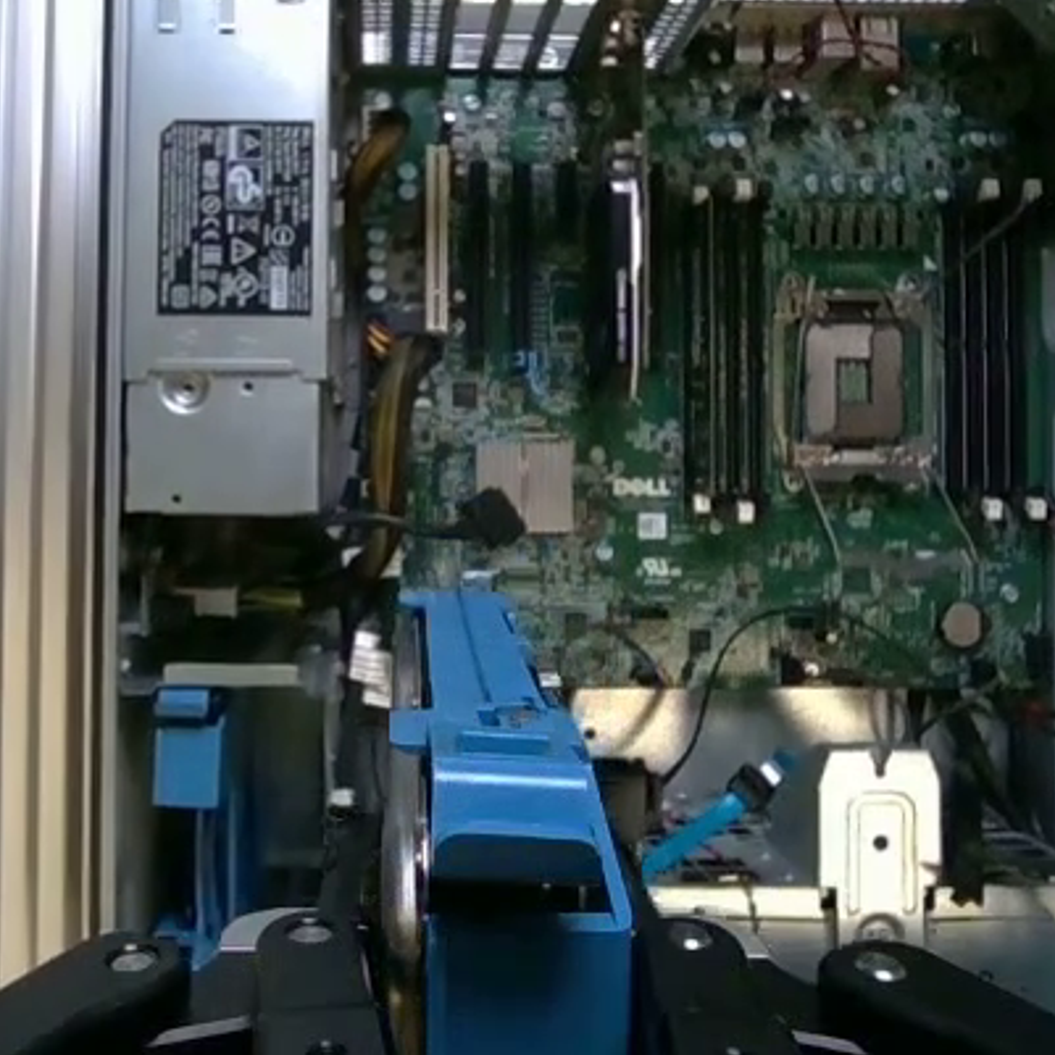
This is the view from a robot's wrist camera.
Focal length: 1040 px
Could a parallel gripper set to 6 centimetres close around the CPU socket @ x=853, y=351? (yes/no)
No.

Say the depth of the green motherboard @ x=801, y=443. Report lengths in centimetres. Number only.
48.3

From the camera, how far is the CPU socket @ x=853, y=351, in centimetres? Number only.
48.5

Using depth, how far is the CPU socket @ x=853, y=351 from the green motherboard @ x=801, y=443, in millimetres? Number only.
51

